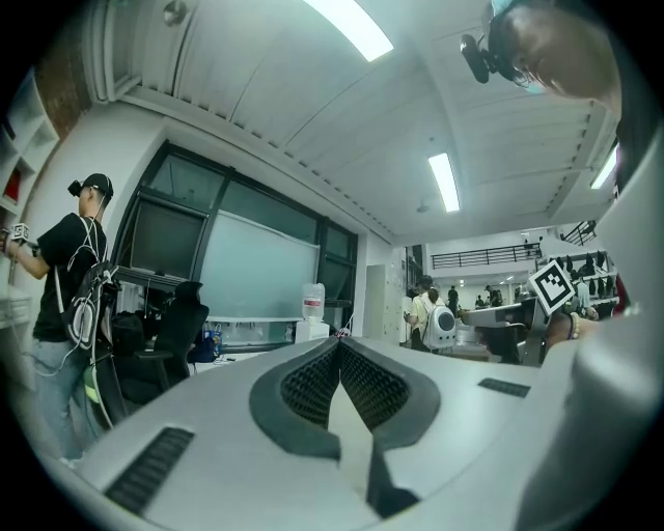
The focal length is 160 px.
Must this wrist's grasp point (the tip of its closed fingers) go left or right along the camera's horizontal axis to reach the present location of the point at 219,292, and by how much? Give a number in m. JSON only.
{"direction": "left", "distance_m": 1.298}

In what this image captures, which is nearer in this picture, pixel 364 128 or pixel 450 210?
pixel 364 128

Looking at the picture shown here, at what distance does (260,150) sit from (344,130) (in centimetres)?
100.5

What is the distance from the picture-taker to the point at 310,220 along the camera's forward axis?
269.7cm

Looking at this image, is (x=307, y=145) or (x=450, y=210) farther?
(x=450, y=210)

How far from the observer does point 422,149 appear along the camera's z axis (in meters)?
1.454

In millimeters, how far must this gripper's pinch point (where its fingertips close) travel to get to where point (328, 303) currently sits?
2656

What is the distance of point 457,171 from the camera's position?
161.4cm

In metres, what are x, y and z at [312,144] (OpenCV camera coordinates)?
(-0.252, -1.414, 1.604)

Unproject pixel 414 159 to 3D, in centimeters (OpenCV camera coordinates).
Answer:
(100.0, -129.7, 162.2)

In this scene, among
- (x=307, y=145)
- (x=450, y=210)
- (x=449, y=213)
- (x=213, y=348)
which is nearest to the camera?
(x=213, y=348)

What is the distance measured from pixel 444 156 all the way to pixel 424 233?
8.716 ft

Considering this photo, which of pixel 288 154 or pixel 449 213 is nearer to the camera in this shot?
pixel 288 154

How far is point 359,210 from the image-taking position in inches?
114.50

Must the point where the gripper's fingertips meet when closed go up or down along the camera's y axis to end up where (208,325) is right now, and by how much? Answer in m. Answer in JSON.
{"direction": "down", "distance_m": 0.608}

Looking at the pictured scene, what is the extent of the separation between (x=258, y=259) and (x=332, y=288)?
1535mm

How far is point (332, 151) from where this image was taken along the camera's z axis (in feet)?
5.585

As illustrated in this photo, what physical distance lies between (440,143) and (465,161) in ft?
1.520

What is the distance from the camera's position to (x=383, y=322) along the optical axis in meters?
2.521

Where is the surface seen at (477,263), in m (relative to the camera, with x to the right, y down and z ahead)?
(7.009, 0.038, 6.099)

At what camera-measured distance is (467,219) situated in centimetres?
262.2

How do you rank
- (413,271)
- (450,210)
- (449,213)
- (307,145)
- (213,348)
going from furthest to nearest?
(413,271)
(449,213)
(450,210)
(307,145)
(213,348)

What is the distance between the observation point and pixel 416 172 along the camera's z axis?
1.824 m

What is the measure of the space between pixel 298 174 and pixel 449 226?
3308 millimetres

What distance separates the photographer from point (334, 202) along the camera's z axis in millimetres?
2444

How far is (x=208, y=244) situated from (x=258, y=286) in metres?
0.794

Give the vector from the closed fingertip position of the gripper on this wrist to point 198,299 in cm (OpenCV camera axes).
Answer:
(-107.0, 23.0, 88.5)
